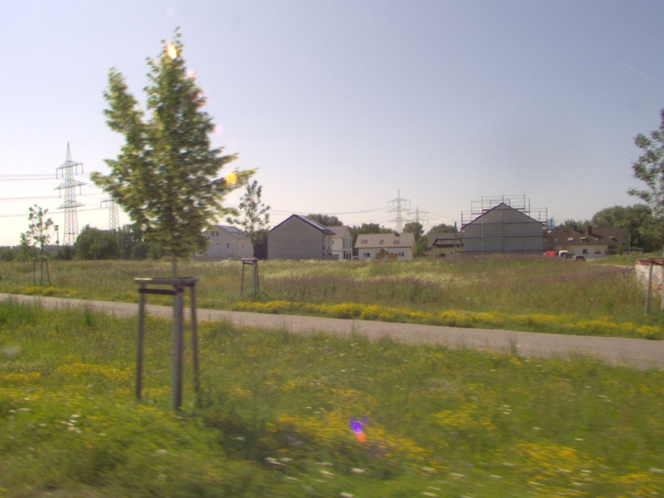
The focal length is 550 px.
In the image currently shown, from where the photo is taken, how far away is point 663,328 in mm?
14703

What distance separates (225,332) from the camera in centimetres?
1360

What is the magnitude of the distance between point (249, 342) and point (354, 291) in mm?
11596

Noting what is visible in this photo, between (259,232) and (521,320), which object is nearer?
(521,320)

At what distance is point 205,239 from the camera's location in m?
5.90

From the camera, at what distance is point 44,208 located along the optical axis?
30.3 m

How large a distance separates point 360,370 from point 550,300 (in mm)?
12702

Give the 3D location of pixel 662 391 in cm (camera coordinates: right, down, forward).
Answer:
(508, 213, 887)

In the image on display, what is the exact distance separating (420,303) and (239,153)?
17.4 m

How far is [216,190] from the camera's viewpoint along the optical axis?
6233 millimetres

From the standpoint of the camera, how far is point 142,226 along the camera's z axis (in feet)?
21.5

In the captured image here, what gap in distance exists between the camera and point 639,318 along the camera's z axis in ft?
52.1

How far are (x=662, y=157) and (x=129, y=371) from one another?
1522 cm

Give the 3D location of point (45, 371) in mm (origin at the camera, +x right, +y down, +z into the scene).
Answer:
(-5067, 2080, 9195)

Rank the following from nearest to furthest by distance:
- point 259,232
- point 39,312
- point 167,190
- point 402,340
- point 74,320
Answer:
point 167,190, point 402,340, point 74,320, point 39,312, point 259,232

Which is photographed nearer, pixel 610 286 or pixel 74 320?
pixel 74 320

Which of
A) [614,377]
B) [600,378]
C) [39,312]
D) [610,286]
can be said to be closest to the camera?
[600,378]

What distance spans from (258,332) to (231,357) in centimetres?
326

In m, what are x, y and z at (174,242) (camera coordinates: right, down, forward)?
(-1.81, -0.08, 6.12)

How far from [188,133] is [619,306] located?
17606 millimetres

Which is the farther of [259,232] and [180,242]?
[259,232]

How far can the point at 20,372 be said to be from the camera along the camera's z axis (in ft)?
30.9

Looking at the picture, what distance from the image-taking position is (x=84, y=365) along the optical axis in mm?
9520
